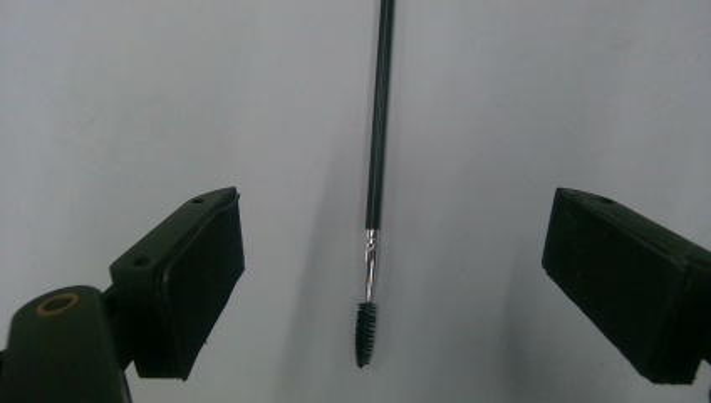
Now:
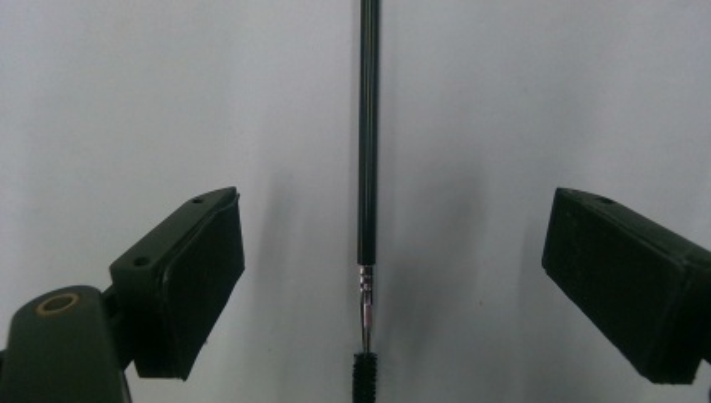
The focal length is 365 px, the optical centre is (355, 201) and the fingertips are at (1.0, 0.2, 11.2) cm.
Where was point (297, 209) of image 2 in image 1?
[310, 191]
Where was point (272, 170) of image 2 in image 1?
[286, 160]
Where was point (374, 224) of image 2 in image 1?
[380, 199]
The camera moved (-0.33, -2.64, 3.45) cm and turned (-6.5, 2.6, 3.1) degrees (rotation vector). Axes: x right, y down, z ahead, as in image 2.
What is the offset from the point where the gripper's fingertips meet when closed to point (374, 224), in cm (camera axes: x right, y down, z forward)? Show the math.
Same point in image 1: (380, 199)
Lens distortion: small
Corrected for the turn = (380, 199) rotated by (6.5, -2.6, -3.1) degrees = (362, 157)
Shift in y = 157 - 224 = -67 px
Pixels from centre = 157 - 201 = -44 px
Depth = (focal length * move down - pixels from centre * move ahead) / shift = (365 * (-2.64) - (-44) * 3.45) / (-67) = (-963.6 - (-151.8)) / (-67) = -811.8 / (-67) = 12.1 cm
Right of the camera = (x - centre x) * depth / focal length = (374 - 355) * 12.1 / 365 = 0.6 cm
Down from the camera = (y - centre y) * depth / focal length = (224 - 201) * 12.1 / 365 = 0.8 cm
Offset = (right, down, depth) - fingertips = (0.6, 0.8, 12.1) - (1.0, 0.2, 11.2) = (-0.4, 0.6, 0.9) cm
Would the fingertips close on that exact spot? maybe
